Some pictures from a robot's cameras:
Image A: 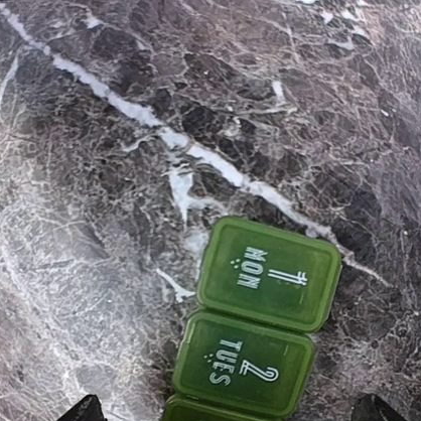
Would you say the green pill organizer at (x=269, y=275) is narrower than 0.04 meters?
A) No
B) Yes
B) Yes
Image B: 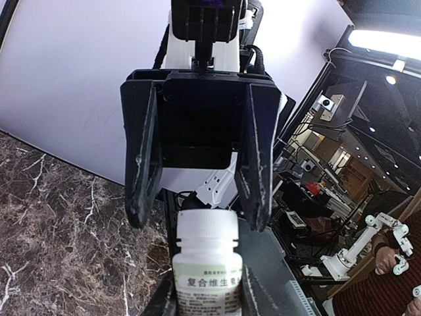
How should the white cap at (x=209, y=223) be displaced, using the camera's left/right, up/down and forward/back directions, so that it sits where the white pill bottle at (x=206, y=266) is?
0.001 meters to the left, 0.014 meters down, 0.008 meters back
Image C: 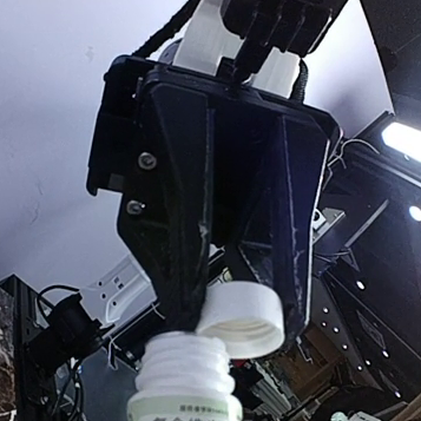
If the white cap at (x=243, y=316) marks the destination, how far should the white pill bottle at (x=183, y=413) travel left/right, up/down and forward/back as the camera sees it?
0.015 meters to the right, 0.019 meters up, 0.013 meters forward
